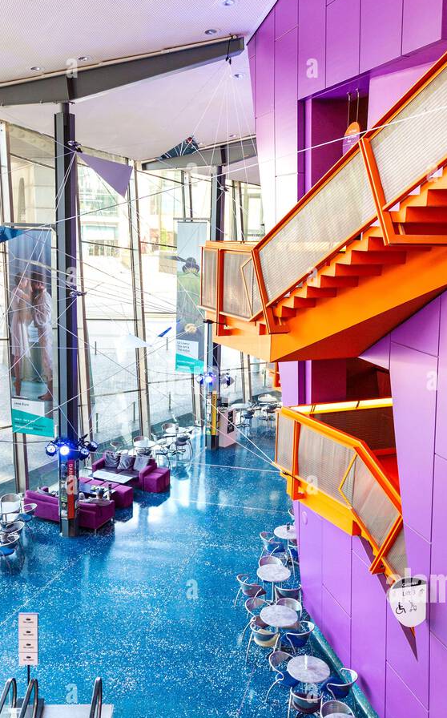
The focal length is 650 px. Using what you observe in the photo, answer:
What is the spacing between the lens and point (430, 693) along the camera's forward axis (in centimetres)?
614

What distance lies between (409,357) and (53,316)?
26.5ft

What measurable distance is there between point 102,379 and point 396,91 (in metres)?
11.6

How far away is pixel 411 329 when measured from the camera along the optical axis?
6192mm

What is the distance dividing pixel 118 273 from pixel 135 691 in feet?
37.8

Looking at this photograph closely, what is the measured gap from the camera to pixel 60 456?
12.3 metres

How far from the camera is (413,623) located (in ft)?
19.6

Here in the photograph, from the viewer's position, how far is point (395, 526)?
637cm

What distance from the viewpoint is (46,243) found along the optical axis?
12.2m

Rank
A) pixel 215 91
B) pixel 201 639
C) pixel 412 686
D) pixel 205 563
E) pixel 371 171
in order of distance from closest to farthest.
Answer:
pixel 371 171, pixel 412 686, pixel 201 639, pixel 205 563, pixel 215 91

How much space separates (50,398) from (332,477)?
6884mm

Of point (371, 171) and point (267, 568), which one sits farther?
point (267, 568)

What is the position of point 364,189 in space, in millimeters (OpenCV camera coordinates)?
(1019, -1223, 4928)

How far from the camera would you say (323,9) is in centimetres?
828

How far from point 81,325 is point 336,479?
1004 centimetres

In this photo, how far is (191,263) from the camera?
1555 centimetres

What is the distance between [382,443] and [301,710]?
413 centimetres

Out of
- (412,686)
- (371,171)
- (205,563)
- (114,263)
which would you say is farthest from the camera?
(114,263)

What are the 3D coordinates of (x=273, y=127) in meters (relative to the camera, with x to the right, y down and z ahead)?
(0.73, -3.43, 10.12)

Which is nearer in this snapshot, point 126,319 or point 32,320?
point 32,320

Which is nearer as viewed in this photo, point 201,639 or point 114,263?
point 201,639

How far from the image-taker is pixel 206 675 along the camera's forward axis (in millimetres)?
8186

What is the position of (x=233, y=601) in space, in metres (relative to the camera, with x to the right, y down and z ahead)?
(0.16, 3.87, 10.08)
